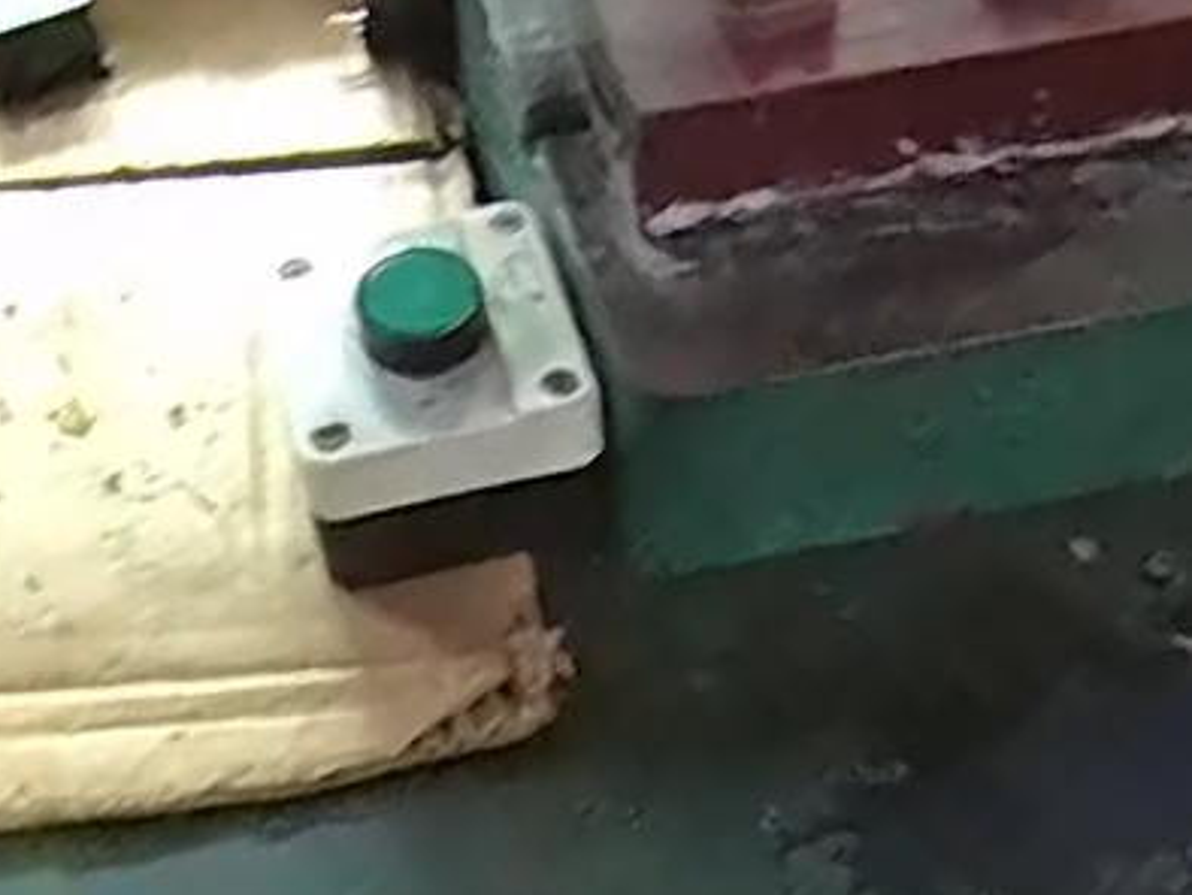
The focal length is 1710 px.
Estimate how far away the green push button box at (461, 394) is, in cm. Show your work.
Edge pixels: (390, 235), (482, 561)
Actual size ≈ 7.9 cm
Apparent size = √((482 - 390)² + (561 - 235)²) = 339 px
Distance = focal length · actual size / apparent size = 1710 · 7.9 / 339 = 39.8 cm
